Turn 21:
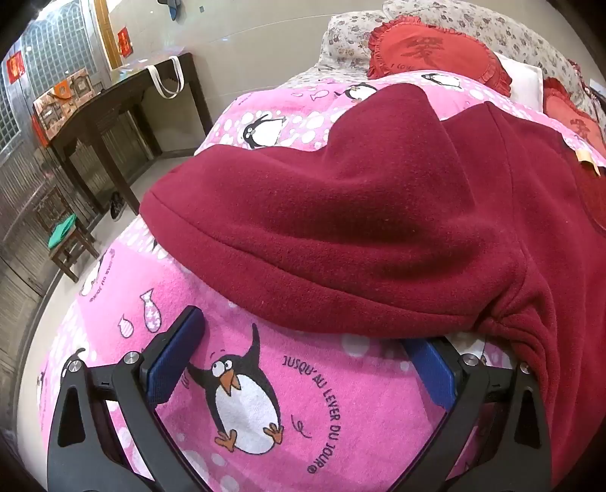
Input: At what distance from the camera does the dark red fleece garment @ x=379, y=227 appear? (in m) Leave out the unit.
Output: 0.081
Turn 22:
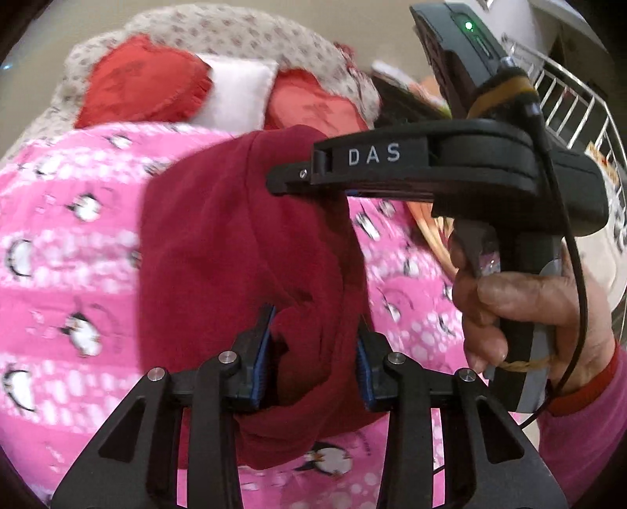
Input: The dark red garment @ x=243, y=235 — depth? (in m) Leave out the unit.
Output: 0.132
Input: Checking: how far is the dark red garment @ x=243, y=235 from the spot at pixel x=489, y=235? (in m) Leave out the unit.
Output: 0.123
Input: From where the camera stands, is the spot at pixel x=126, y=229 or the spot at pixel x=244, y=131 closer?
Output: spot at pixel x=126, y=229
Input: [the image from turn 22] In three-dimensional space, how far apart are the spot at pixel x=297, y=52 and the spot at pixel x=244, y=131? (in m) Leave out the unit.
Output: 0.410
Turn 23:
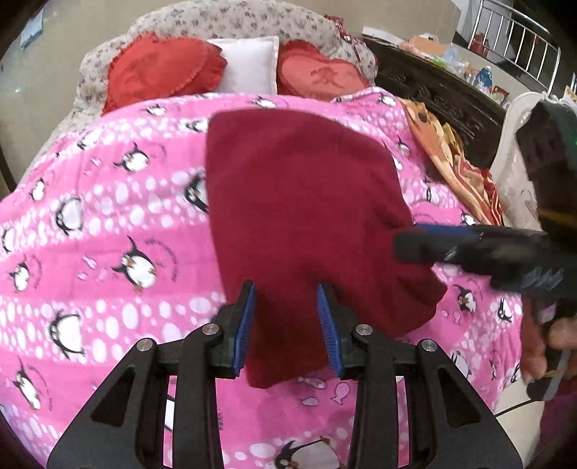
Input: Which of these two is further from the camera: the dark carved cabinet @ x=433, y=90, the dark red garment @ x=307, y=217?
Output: dark carved cabinet
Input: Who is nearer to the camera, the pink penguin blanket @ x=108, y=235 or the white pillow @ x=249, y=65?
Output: pink penguin blanket
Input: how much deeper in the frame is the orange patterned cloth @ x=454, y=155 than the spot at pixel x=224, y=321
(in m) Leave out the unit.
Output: 0.393
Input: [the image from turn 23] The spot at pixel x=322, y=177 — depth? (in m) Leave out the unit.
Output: 0.183
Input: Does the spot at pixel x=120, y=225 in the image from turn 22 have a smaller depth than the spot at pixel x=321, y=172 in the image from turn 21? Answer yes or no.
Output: no
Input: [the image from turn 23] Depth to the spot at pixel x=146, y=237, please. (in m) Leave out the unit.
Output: 0.199
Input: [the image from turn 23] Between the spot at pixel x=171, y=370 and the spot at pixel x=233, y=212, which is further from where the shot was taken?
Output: spot at pixel x=233, y=212
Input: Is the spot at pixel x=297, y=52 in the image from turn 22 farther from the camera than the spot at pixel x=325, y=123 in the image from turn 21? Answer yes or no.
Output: yes
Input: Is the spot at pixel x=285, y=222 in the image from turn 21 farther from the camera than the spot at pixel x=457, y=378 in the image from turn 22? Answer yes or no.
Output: yes
